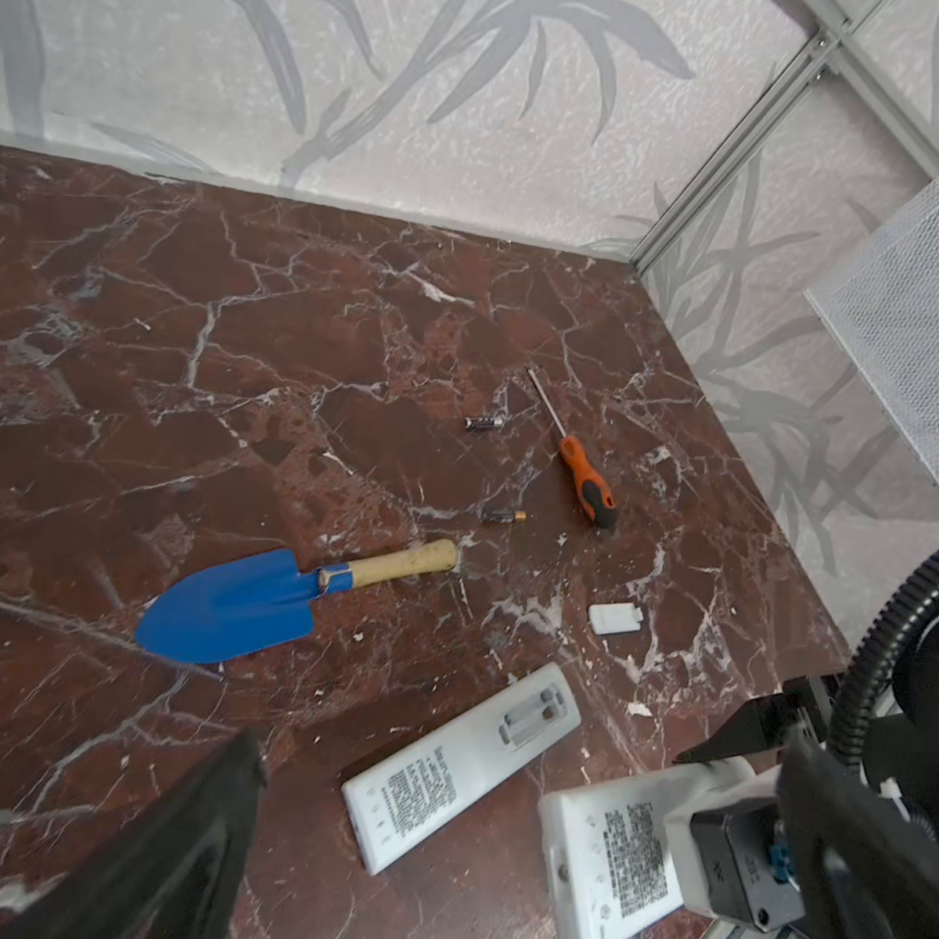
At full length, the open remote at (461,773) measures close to 17.5 cm.
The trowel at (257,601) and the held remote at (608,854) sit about 25.2 cm from each other.
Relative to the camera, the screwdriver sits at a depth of 54.9 cm.
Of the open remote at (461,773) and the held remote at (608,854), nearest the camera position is the held remote.
